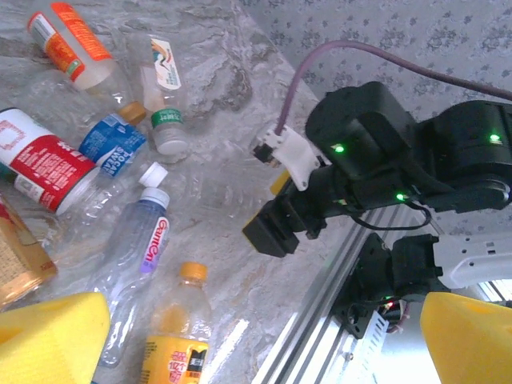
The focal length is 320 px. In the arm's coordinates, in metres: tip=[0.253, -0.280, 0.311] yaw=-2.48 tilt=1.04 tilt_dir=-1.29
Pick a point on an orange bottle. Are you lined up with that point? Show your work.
Orange bottle: pixel (181, 320)
Going straight down, the gripper lands at: (109, 341)
Error right in the picture ≈ 0.055 m
Error up in the picture ≈ 0.020 m
Picture right, in the arm's axes = (cos(yaw), sin(yaw)) = (cos(-2.48), sin(-2.48)) = (-0.789, -0.614)
Picture up, in the arm's axes = (-sin(yaw), cos(yaw)) = (0.614, -0.789)
Move = error right × picture right + error up × picture up = 0.055 × (-0.789, -0.614) + 0.020 × (0.614, -0.789) = (-0.031, -0.050) m
Goal = tip + move = (0.253, -0.280) + (-0.031, -0.050) = (0.222, -0.330) m
Distance to move = √((-0.031)² + (-0.050)²) = 0.059 m
Lined up (within 0.02 m)? 0.059 ≥ 0.02, so no
